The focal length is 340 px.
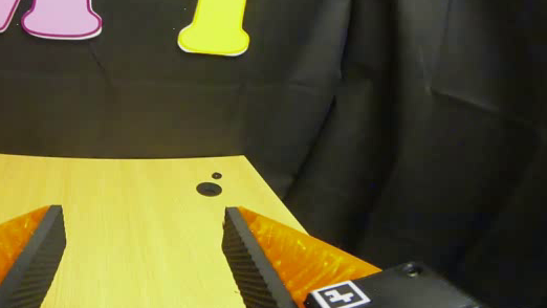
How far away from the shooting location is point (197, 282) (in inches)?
18.21

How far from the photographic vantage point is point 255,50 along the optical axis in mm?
663

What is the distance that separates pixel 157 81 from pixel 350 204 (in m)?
0.613

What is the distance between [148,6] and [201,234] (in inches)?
18.00

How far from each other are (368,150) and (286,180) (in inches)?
10.99

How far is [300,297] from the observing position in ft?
0.317

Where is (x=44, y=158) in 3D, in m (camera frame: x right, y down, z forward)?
(-0.464, 0.031, 0.579)

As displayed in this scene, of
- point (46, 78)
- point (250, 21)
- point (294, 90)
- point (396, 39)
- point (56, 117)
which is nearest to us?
point (46, 78)

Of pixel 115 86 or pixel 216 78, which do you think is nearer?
pixel 115 86

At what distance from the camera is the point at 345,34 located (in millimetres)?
776

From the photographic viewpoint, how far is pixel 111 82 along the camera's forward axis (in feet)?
1.774

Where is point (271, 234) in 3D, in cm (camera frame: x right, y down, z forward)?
(0.2, 3.7, 13.6)

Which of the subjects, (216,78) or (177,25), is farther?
(216,78)

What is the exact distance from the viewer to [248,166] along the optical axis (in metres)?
0.814

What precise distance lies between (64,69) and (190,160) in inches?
14.84

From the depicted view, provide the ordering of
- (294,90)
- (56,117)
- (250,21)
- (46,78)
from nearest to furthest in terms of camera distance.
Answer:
(46,78) < (56,117) < (250,21) < (294,90)

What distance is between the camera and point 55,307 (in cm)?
32.5

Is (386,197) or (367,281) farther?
(386,197)

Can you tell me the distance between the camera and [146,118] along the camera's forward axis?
634 millimetres

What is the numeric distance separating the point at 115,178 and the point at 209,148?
9.29 inches

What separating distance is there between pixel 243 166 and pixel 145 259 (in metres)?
0.388

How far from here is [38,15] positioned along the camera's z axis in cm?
38.5

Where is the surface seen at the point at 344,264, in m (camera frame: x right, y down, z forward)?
(0.029, 0.045, 0.115)
